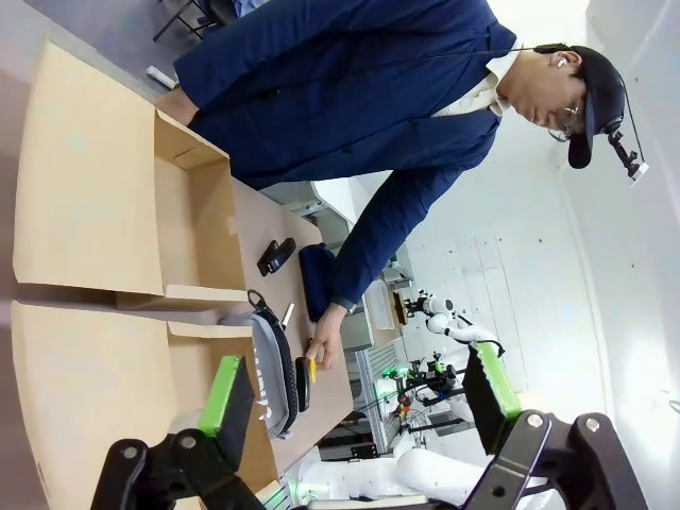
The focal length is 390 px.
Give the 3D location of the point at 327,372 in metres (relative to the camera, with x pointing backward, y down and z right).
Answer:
(-1.016, 0.303, -0.033)

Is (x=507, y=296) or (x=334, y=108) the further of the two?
(x=507, y=296)

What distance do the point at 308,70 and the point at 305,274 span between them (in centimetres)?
55.0

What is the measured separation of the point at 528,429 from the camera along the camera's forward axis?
0.269 feet

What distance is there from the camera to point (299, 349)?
0.880 meters

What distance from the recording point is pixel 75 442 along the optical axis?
211mm

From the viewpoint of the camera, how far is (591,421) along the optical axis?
8.0cm

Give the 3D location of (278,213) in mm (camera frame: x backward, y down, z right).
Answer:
(-968, -121, -155)

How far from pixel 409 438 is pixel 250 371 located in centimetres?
211.4

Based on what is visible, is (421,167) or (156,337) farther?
(421,167)

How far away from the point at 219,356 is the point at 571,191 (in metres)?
3.913

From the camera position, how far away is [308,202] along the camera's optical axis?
5.411 ft

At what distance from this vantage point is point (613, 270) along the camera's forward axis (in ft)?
8.946

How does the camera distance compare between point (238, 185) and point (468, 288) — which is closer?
point (238, 185)

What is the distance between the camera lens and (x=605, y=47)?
210.6cm

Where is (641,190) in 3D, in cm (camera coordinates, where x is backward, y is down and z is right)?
(-213.9, -50.4, 216.9)

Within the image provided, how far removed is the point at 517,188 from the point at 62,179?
4.133 m

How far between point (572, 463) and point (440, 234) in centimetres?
398.3

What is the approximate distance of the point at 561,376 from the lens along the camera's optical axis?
315.5cm

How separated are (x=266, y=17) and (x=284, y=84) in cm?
14.1

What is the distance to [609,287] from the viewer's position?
282.6 centimetres

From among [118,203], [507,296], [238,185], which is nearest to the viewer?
[118,203]

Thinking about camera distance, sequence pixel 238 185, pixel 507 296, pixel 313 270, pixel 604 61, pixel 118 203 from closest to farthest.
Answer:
pixel 118 203, pixel 604 61, pixel 238 185, pixel 313 270, pixel 507 296
